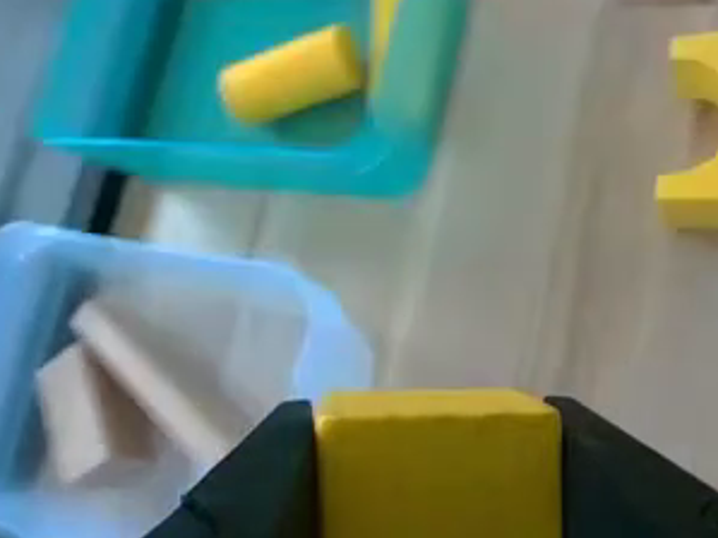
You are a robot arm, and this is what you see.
(1) With only the camera's flash as light, would the yellow cylinder at (294, 75) receive less flash light than the yellow block at (438, 457)?
Solution: yes
(2) Suppose someone stood far beyond both objects, looking straight back toward the camera. Which would be farther from them, the yellow block at (438, 457) or the yellow cylinder at (294, 75)?
Solution: the yellow block
(3) Viewing this photo on a small screen that starts at the top and scrolls down, which of the yellow cylinder at (294, 75) or the yellow block at (438, 457) comes into view last?
Solution: the yellow block
(4) If the robot pushed the yellow block at (438, 457) sideways toward the yellow cylinder at (294, 75), would it push to the left or right, as seen by the camera?
Solution: left
(5) Were the yellow cylinder at (294, 75) and the yellow block at (438, 457) swapped, would the camera then see the yellow cylinder at (294, 75) to the right or left of the yellow block at (438, 457)?
Solution: right
